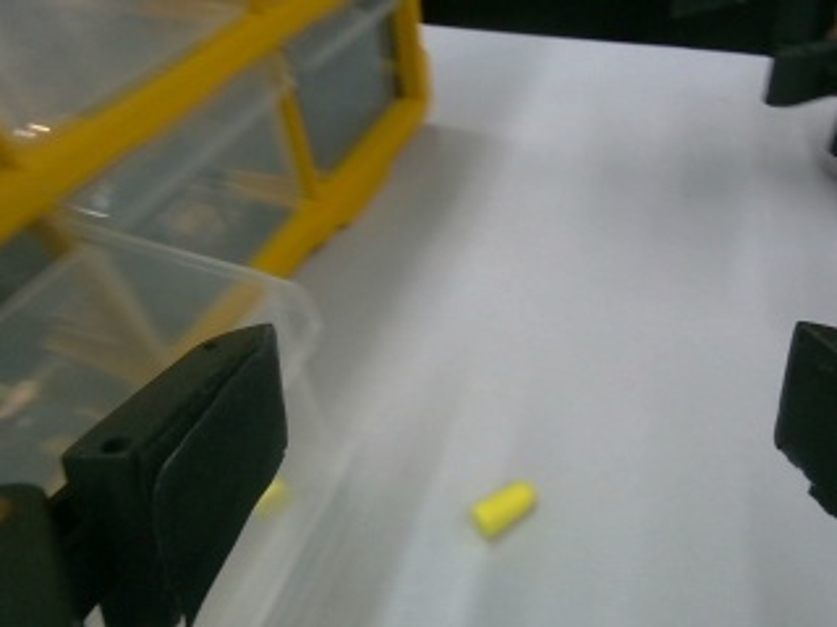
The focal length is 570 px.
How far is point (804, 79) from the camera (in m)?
0.225
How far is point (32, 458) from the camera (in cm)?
18.6
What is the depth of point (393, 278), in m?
0.297
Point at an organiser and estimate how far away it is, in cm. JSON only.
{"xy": [200, 194], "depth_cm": 23.5}
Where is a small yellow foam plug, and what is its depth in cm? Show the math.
Location: (506, 505)
Endpoints: (478, 525), (532, 489)
Apparent size = sqrt((532 - 478)^2 + (525 - 489)^2) = 65 px
Physical size: about 2.4 cm
Depth = focal length * physical size / apparent size = 570 * 2.4 / 65 = 21.0 cm
